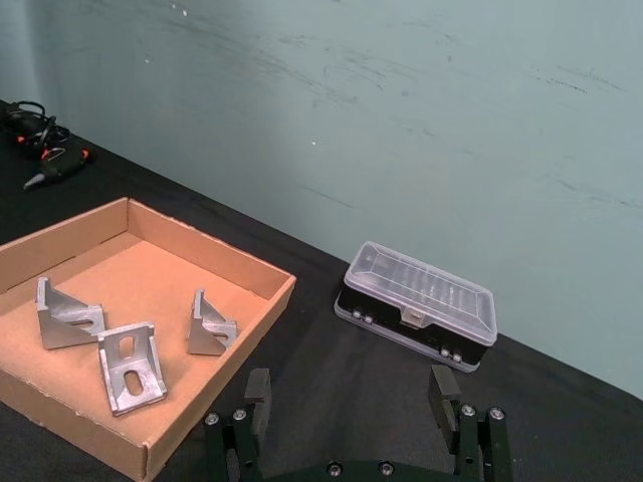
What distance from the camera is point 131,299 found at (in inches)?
13.61

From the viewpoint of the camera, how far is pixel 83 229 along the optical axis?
0.368 m

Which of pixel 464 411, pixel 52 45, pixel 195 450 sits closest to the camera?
pixel 464 411

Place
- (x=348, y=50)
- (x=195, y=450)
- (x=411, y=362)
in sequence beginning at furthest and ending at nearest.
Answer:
(x=348, y=50) → (x=411, y=362) → (x=195, y=450)

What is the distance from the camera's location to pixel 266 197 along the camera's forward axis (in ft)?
2.728

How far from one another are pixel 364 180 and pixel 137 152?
0.554m

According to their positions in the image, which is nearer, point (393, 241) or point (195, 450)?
point (195, 450)

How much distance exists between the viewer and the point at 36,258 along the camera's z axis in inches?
12.99

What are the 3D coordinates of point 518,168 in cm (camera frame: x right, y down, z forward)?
(31.5, -11.7, 62.5)

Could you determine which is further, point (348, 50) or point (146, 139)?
point (146, 139)

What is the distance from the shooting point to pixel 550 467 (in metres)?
0.325

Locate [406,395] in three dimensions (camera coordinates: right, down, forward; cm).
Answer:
(7.5, 13.4, 34.5)

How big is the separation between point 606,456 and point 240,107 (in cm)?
74.5

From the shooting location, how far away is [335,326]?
0.396m

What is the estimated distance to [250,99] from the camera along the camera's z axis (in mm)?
759

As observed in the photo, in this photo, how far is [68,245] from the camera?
35.8 cm

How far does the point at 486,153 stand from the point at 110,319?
0.579 meters

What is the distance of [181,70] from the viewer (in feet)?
2.600

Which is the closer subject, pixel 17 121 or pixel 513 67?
pixel 17 121

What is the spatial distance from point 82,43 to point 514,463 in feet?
3.507

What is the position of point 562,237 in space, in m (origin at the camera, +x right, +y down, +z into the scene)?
(0.393, -0.007, 0.640)

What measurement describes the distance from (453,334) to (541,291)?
0.404 m

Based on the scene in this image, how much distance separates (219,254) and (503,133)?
18.91 inches
